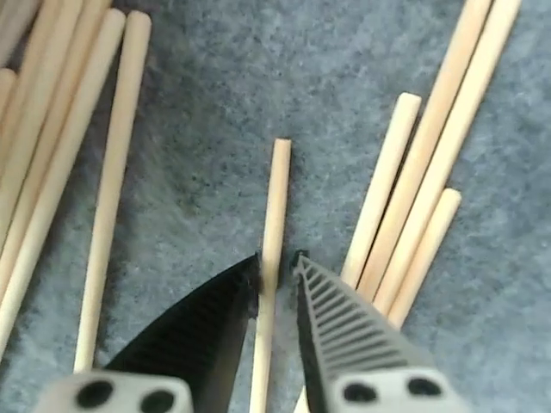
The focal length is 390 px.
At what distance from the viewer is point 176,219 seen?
12.1 centimetres

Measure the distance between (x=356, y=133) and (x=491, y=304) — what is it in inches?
2.73

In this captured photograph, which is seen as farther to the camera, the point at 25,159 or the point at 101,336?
the point at 101,336

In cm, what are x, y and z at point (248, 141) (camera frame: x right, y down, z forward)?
(-0.8, -1.8, 11.0)

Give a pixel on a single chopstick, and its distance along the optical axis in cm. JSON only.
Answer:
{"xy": [274, 206], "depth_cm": 11.4}

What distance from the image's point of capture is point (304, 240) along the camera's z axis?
0.392 ft

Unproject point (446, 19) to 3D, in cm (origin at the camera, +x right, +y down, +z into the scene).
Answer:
(4.2, -4.5, 9.5)

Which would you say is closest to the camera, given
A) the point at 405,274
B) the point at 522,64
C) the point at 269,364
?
the point at 522,64

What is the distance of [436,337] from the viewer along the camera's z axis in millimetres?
128

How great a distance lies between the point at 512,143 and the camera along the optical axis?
0.104m

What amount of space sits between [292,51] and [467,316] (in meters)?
0.097

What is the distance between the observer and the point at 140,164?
11.5 centimetres

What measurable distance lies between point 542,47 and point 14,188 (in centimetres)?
14.9

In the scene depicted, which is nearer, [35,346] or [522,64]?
[522,64]

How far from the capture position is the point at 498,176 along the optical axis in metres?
0.107

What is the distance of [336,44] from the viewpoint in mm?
99

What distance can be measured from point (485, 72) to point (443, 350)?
0.088 meters

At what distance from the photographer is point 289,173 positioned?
112mm
